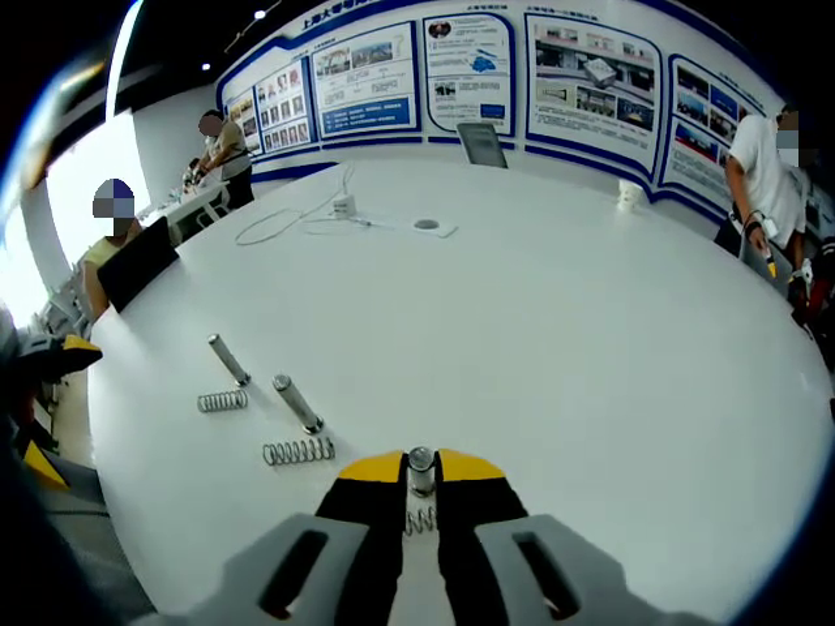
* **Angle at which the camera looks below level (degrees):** 41°
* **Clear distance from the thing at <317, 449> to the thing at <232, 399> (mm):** 47 mm
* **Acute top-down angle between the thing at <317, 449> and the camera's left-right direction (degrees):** 14°
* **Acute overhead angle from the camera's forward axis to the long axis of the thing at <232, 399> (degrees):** 79°
